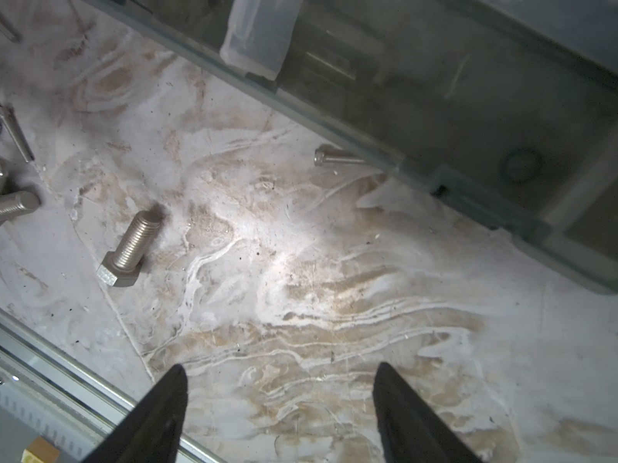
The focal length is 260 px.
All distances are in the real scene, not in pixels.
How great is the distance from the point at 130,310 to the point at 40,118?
142mm

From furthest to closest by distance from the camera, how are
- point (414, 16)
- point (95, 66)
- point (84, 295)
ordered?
point (84, 295) > point (95, 66) > point (414, 16)

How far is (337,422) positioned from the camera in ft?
0.628

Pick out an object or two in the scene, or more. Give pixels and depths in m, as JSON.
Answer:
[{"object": "thin screw", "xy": [337, 159], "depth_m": 0.138}]

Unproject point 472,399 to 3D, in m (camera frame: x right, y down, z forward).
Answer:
(0.098, 0.095, 0.170)

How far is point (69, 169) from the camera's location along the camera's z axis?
0.542 feet

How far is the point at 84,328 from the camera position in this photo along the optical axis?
20.7cm

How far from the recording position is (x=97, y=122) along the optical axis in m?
0.152

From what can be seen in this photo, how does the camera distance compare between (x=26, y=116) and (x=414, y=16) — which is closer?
(x=414, y=16)

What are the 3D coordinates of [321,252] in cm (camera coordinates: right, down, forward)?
(0.7, 1.2, 15.7)

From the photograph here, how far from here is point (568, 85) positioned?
12.0cm

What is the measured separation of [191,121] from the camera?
0.145 metres

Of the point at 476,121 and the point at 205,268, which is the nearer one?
the point at 476,121

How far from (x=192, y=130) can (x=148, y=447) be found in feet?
0.456

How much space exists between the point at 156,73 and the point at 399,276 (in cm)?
17.6

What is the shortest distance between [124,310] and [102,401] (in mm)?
112

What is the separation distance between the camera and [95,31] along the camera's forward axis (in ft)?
0.449

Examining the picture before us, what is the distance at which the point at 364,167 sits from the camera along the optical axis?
0.140 metres
